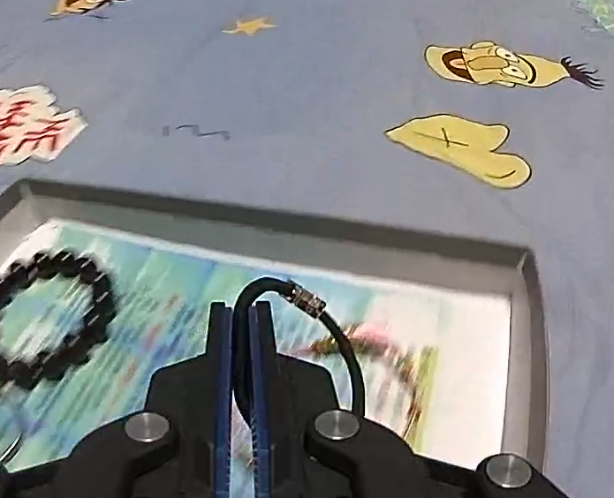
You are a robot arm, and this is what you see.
Prompt: Tell me: the spot at pixel column 396, row 191 or the spot at pixel column 61, row 80, which is nearer the camera?
A. the spot at pixel column 61, row 80 B. the spot at pixel column 396, row 191
Response: B.

Prompt: What's the camera depth reading for the spot at pixel column 42, row 33?
A. 53 cm B. 74 cm
Response: A.

Prompt: For this image, determine the depth of the spot at pixel column 119, row 122.
A. 282 cm B. 39 cm C. 76 cm D. 146 cm
Response: B.

Prompt: Tell me how far into the scene the spot at pixel column 74, row 148 sits, measured from the camera.
A. 112 cm B. 37 cm C. 64 cm
Response: B.

Prompt: The spot at pixel column 340, row 430 — depth?
A. 12 cm B. 8 cm C. 17 cm
Response: B.

Prompt: If I'm looking through this camera, how far away is the spot at pixel column 406, row 471?
A. 12 cm B. 7 cm
Response: B.

